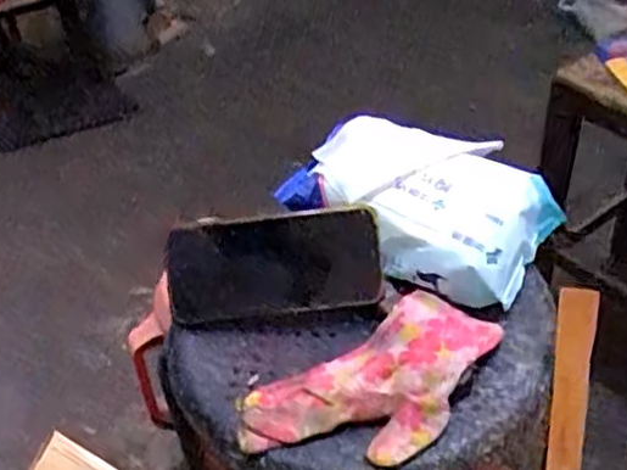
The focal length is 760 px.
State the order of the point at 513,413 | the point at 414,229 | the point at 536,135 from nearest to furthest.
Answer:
the point at 513,413 < the point at 414,229 < the point at 536,135

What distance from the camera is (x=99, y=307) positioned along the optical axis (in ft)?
4.179

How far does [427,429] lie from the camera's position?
0.495 meters

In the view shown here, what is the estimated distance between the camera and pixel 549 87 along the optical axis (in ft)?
2.951

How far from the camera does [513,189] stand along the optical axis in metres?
0.590

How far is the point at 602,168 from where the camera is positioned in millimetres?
1020

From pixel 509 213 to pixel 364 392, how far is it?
173 millimetres

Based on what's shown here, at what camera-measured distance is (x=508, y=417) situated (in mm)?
508

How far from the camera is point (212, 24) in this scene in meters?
2.179

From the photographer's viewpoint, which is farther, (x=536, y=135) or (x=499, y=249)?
(x=536, y=135)

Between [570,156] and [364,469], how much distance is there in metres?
0.676

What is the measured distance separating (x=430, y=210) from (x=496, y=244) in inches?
2.26

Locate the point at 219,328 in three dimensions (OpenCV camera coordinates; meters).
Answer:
(-0.071, 0.071, 0.581)

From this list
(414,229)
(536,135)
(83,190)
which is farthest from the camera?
(83,190)

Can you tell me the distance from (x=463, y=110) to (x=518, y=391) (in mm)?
676

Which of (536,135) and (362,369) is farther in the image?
(536,135)

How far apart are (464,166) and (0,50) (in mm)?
1401

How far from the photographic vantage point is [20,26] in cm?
170.4

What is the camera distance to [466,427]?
500mm

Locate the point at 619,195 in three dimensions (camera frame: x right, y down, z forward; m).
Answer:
(0.417, -0.054, 1.050)

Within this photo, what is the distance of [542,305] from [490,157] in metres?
0.130

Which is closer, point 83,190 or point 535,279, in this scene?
point 535,279

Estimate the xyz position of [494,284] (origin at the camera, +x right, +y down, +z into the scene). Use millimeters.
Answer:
(131, 36, 553)
